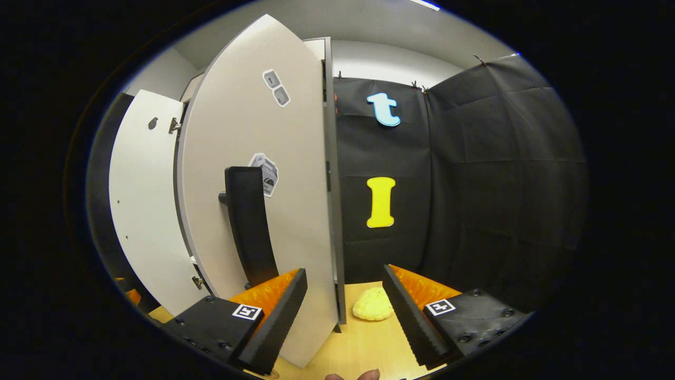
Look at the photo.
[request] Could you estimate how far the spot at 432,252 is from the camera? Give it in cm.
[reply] ~101.8 cm
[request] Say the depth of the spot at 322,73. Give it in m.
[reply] ~0.309 m
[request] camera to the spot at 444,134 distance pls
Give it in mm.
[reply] ~891 mm
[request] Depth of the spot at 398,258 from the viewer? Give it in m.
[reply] ~1.099 m
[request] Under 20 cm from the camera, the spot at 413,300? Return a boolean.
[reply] true
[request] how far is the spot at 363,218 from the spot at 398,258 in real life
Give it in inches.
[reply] ~17.8 in
